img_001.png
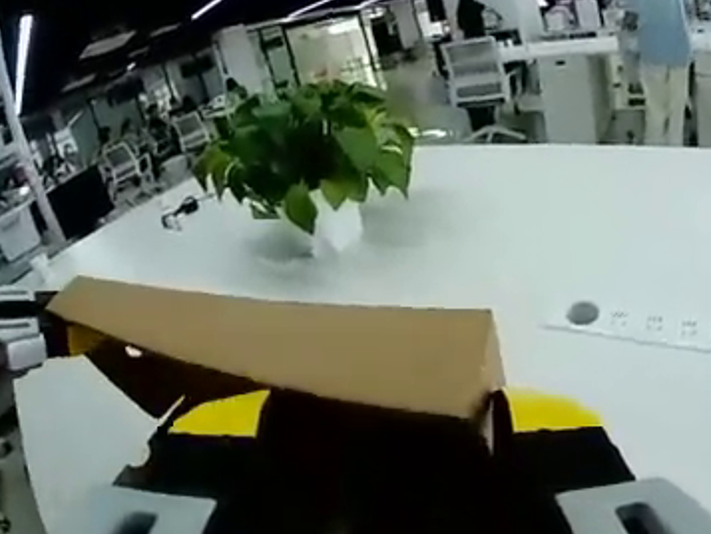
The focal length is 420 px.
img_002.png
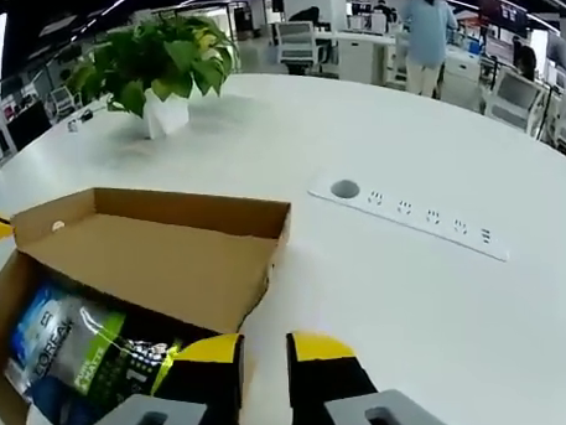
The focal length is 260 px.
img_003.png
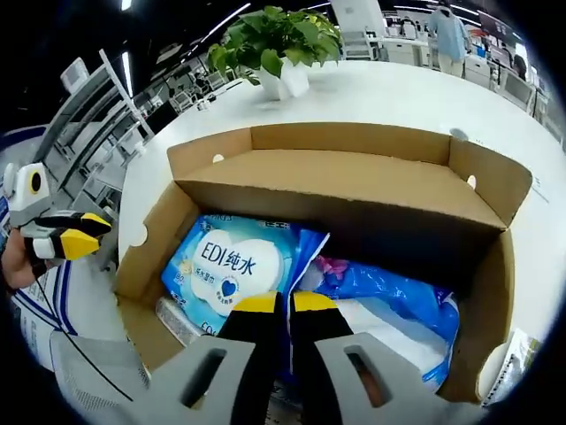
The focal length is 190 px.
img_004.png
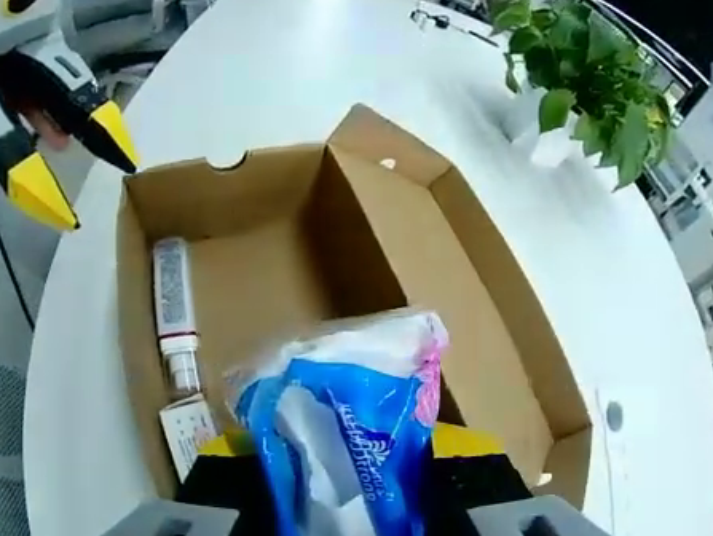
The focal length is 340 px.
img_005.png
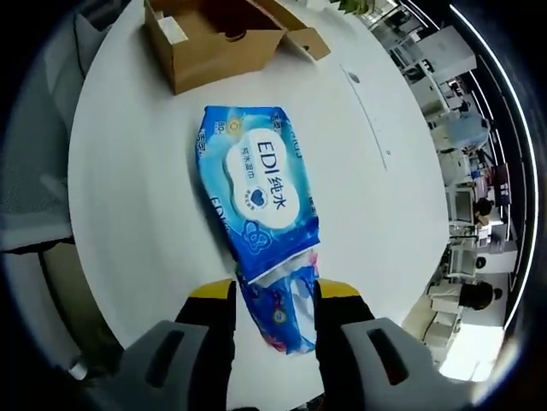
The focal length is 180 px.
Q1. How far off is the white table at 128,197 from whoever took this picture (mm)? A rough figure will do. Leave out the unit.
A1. 160

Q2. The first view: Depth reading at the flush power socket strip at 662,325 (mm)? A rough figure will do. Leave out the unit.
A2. 365

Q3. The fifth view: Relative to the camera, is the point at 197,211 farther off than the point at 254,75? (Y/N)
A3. N.

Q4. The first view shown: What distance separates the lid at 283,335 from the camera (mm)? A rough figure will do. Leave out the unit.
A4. 139

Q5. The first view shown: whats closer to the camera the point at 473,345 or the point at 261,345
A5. point at 473,345

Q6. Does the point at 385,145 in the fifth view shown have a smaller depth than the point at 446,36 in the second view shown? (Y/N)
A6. Y.

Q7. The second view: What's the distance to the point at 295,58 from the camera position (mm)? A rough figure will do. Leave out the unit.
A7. 2711

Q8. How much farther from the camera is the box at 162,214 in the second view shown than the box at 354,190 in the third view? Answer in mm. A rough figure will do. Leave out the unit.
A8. 197

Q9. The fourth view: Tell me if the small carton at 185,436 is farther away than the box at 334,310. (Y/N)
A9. N.

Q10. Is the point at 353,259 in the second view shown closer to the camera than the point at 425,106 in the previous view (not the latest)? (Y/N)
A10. Y.

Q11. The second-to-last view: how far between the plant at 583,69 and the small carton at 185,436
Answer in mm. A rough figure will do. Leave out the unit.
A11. 569

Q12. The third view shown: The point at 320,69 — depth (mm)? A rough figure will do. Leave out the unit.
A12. 643

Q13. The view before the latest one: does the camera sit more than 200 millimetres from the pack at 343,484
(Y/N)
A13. N.

